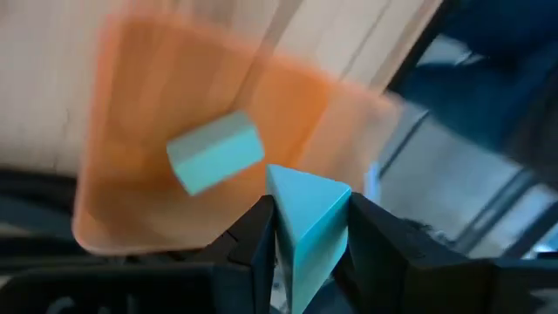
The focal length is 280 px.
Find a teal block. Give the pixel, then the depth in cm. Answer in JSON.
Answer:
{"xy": [307, 218], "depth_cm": 8.8}

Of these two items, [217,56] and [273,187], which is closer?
[273,187]

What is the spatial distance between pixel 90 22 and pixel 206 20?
0.064 metres

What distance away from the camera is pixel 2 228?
0.592ft

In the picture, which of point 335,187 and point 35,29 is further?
point 35,29

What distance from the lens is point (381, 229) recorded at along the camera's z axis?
75mm

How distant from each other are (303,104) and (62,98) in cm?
17.3

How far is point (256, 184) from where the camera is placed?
0.882ft

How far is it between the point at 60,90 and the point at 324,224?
17.2 centimetres

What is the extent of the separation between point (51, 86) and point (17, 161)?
0.055m

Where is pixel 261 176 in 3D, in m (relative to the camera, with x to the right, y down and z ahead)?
(-0.019, 0.016, 0.271)

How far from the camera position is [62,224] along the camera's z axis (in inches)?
7.20

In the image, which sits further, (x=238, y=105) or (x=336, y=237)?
(x=238, y=105)

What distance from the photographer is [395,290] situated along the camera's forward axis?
0.220ft

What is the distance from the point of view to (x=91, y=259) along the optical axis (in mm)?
214

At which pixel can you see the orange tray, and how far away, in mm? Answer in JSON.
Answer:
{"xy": [113, 174], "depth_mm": 201}

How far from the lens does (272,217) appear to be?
89 mm

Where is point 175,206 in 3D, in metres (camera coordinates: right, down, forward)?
(-0.080, 0.035, 0.212)

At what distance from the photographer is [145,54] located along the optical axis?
0.173 metres
